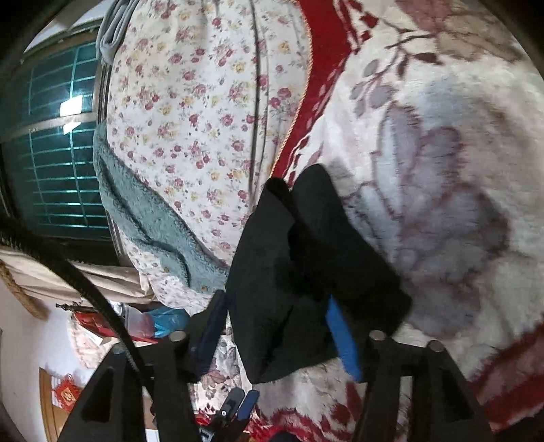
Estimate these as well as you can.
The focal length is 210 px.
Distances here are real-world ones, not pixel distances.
> The spot at pixel (395, 142) from the spot at pixel (157, 124), distance? No need to be exact.
53 cm.
> Estimate the camera's range to the spot at pixel (225, 177). No need to be exact.
46 cm.
> hey which is further back, the spot at pixel (133, 114) or the spot at pixel (300, 78)
The spot at pixel (133, 114).
> How much distance separates the camera from the spot at pixel (239, 403)? No need to be exact.
19 cm.
> If I drew a straight line from the spot at pixel (300, 78) to the spot at pixel (225, 177), how long would it be? No need to be exact.
28 cm.
> distance camera the spot at pixel (395, 142)
No need to be exact.
12 cm.
> For the log: distance between the spot at pixel (133, 114) and the spot at pixel (239, 403)? No need to be exact.
65 cm.
